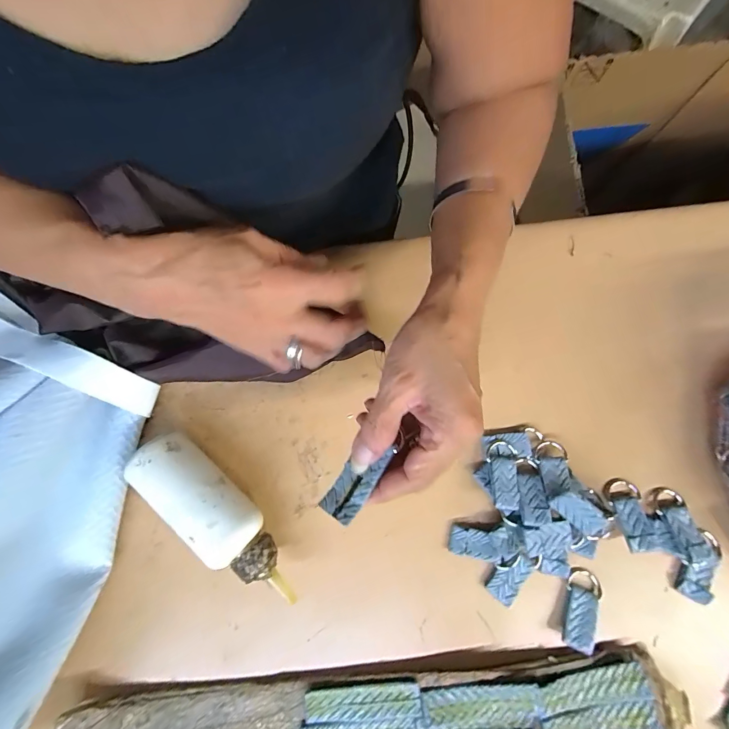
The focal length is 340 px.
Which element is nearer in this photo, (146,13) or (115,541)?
(146,13)

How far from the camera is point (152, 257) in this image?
0.18 m

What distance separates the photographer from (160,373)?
0.26 m

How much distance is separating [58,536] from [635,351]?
0.46 meters

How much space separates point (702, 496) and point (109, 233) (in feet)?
1.46

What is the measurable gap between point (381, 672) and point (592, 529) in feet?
0.59

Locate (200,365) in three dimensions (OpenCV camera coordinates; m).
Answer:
(-0.123, 0.001, 0.257)

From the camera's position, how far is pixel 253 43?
0.15m

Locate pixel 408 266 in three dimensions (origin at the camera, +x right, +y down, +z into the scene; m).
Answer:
(0.043, -0.095, 0.334)

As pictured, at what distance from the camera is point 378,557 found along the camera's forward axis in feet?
0.85

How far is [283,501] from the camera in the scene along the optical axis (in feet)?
0.88

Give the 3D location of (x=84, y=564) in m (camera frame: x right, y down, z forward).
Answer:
(-0.193, 0.138, 0.237)

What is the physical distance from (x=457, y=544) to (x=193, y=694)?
0.21m

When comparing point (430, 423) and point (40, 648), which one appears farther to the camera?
point (40, 648)

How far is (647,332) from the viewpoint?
299 mm

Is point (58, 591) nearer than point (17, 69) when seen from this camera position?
No

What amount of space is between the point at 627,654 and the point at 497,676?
9.5 centimetres

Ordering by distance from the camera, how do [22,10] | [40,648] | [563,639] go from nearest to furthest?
[22,10], [40,648], [563,639]

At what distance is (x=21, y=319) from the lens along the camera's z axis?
26.4 cm

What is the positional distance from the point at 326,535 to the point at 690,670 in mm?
280

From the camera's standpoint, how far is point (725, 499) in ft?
0.87

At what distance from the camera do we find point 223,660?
24.5cm

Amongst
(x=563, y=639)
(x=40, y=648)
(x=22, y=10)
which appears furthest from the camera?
(x=563, y=639)
